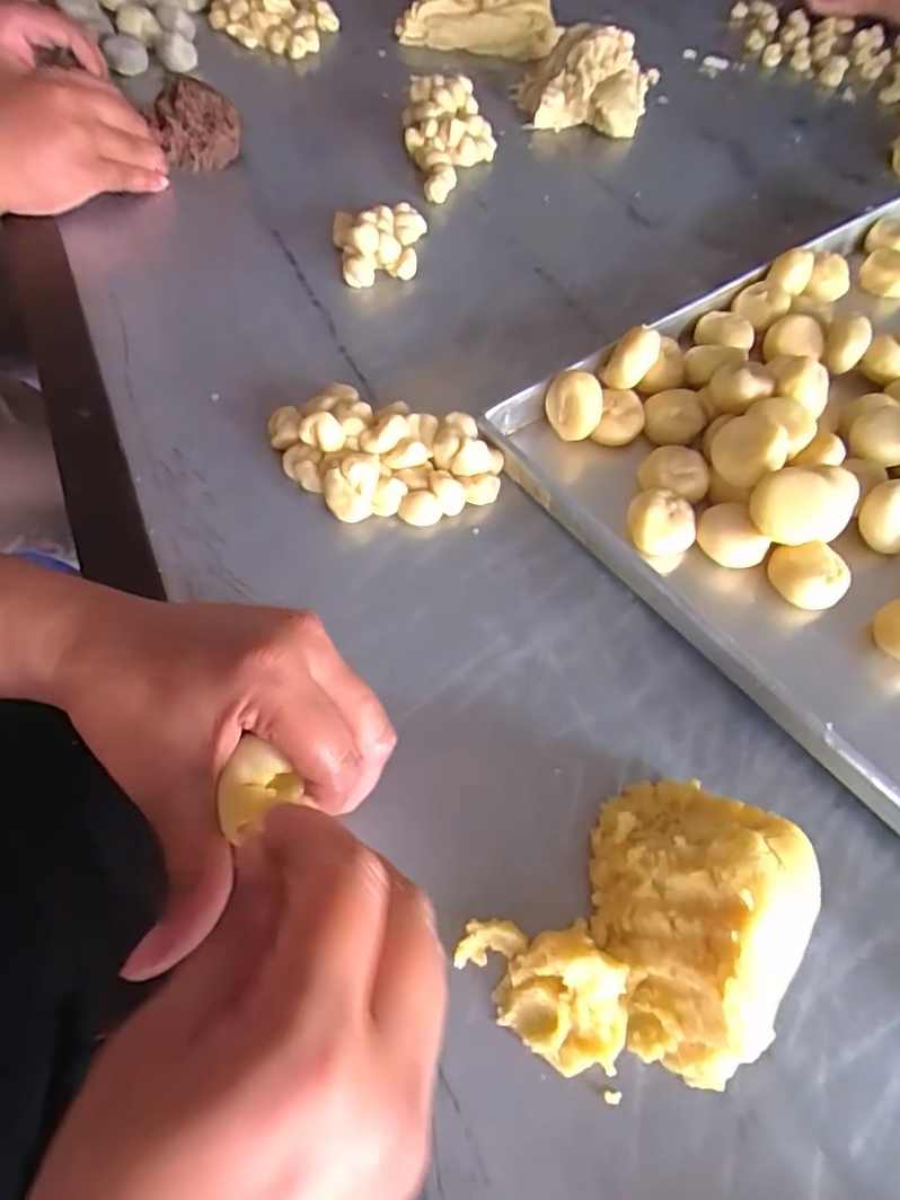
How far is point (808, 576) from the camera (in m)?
0.328
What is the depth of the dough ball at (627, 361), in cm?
39.7
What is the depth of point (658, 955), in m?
0.201
